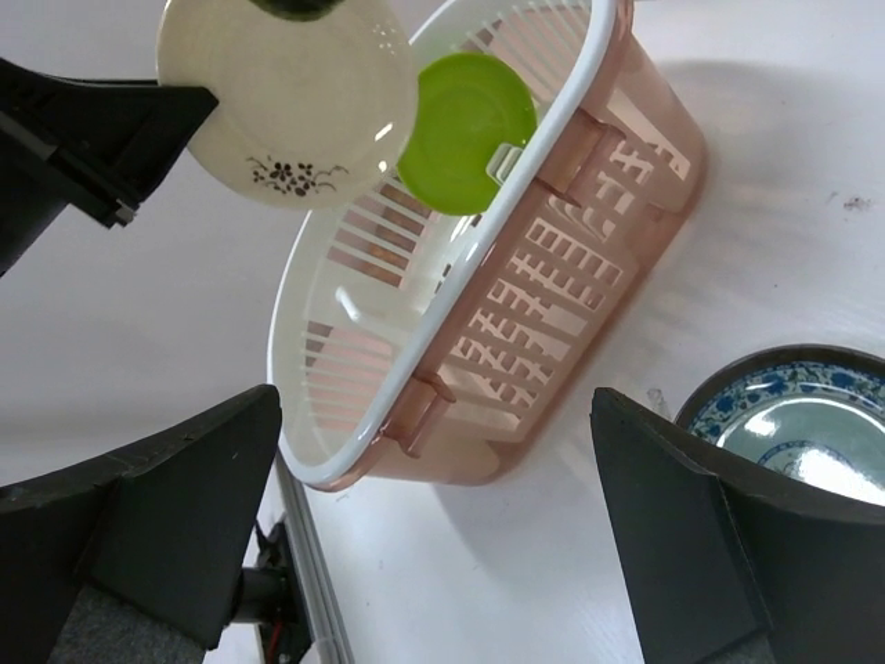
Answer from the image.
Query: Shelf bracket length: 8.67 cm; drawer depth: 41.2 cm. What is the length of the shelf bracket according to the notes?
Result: The shelf bracket is 8.67 cm long.
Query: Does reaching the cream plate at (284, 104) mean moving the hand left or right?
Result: That's left.
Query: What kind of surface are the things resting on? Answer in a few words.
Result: A white tabletop
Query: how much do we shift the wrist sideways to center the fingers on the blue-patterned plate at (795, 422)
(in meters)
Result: Just about 0.195 metres right.
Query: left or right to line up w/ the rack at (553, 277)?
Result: Right, that's it.
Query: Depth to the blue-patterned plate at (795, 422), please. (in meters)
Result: The camera is 0.298 metres from the blue-patterned plate at (795, 422).
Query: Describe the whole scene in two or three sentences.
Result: A pink and white plastic basket with slatted sides stands on a white surface, with a green plate inside it. A black gripper holds a cream plate with a dark floral design above the basket. To the right is a dish with a blue pattern and a dark rim, and the dark jaws of another gripper show at the bottom of the view.
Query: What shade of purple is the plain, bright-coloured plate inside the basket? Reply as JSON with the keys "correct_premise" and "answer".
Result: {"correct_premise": false, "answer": "The plate inside the basket is bright green, not purple."}
